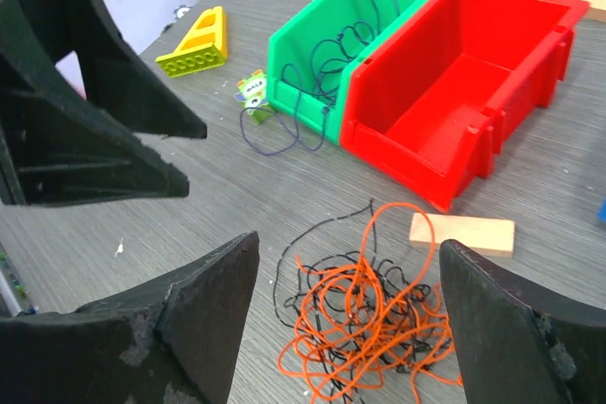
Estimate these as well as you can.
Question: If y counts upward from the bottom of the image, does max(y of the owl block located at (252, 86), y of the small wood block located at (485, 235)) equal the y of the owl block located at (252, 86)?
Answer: Yes

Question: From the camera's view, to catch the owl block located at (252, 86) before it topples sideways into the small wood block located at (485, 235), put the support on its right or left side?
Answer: Right

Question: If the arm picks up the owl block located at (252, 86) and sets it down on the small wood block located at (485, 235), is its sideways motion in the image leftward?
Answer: No

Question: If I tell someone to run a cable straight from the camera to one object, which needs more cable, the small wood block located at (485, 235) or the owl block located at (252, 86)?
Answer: The owl block

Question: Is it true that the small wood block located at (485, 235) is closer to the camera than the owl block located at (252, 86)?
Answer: Yes

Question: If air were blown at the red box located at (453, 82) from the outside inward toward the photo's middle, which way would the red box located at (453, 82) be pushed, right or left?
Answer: Left

